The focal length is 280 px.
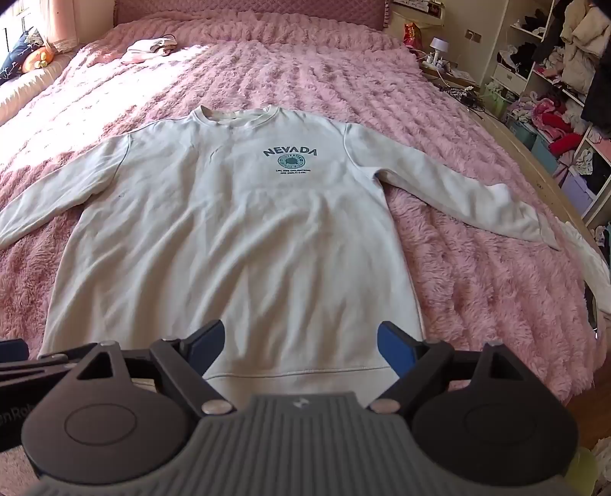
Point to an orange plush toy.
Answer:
[38,59]

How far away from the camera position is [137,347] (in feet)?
0.819

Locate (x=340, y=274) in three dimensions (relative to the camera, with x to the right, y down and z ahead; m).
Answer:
(0.048, 0.020, 0.340)

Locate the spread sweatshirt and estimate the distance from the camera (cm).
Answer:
(237, 237), 35.1 cm

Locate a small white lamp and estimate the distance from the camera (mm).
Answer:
(436,44), 1157 mm

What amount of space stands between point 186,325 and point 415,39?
7.049 feet

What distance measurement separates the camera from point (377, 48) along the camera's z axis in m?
1.268

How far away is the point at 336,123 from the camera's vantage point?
1.864 ft

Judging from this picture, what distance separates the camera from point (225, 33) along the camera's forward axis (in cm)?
122.4

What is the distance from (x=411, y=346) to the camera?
3.78 inches

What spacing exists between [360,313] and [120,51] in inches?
69.91

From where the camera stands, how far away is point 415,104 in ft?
2.490

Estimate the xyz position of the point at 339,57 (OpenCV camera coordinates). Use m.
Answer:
(0.186, -0.963, 1.122)

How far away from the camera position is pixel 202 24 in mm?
1244

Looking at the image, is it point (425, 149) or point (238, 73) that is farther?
point (238, 73)

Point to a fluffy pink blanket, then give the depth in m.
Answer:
(477, 267), 0.365 m

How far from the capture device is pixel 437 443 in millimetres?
42

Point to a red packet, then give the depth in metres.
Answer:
(412, 34), 1.397 metres

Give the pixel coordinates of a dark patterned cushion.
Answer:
[15, 57]

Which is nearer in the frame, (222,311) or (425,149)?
(222,311)

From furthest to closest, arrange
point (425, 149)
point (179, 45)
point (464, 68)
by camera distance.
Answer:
point (464, 68) → point (179, 45) → point (425, 149)

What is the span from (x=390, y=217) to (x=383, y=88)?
28.38 inches

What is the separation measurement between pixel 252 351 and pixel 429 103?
97.4 cm
